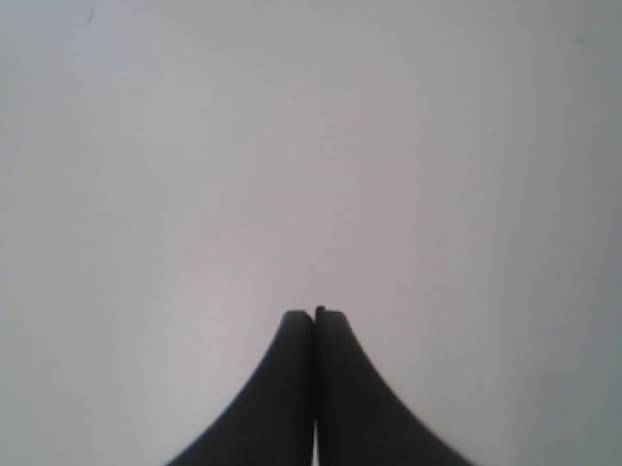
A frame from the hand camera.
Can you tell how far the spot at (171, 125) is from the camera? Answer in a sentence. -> From where the picture was taken, the spot at (171, 125) is about 0.403m away.
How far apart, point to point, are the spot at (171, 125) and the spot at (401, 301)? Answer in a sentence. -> The straight-line distance between the spot at (171, 125) and the spot at (401, 301) is 0.211m.
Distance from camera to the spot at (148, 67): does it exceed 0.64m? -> No
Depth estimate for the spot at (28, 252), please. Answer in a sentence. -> Along the camera's viewing axis, the spot at (28, 252) is 0.384m out.
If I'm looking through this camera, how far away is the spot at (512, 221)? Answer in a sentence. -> Looking through the camera, the spot at (512, 221) is about 0.338m away.
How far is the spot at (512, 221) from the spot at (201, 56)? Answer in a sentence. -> The straight-line distance between the spot at (512, 221) and the spot at (201, 56) is 0.260m.
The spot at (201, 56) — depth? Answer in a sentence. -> In this image, the depth of the spot at (201, 56) is roughly 0.421m.
